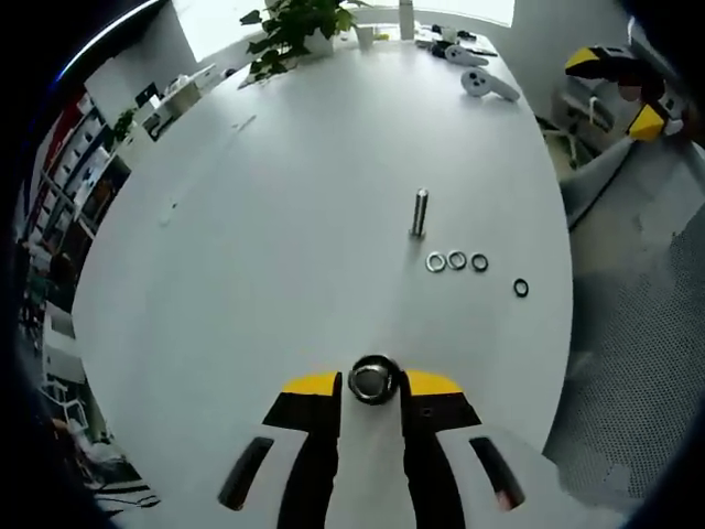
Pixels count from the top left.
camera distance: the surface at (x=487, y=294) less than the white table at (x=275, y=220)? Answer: yes
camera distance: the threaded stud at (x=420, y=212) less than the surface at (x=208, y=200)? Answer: yes
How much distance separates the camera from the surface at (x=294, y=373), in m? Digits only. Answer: 0.182
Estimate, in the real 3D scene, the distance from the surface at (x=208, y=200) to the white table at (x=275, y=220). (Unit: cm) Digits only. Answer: 15.1
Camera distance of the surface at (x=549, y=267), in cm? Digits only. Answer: 19.4
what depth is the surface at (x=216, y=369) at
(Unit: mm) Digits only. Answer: 186
